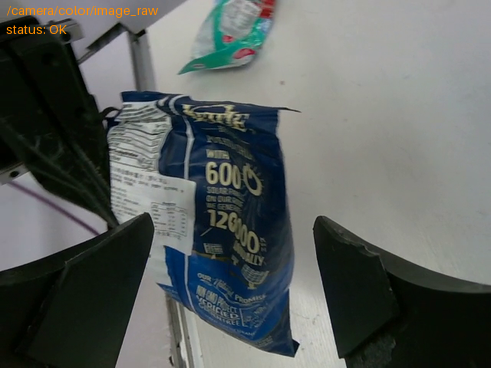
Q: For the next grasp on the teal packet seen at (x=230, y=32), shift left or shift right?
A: To center on the teal packet seen at (x=230, y=32), the arm must translate left.
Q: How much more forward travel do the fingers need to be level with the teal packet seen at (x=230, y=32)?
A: The gripper's remaining advance to be level with the teal packet seen at (x=230, y=32) is 35.7 centimetres.
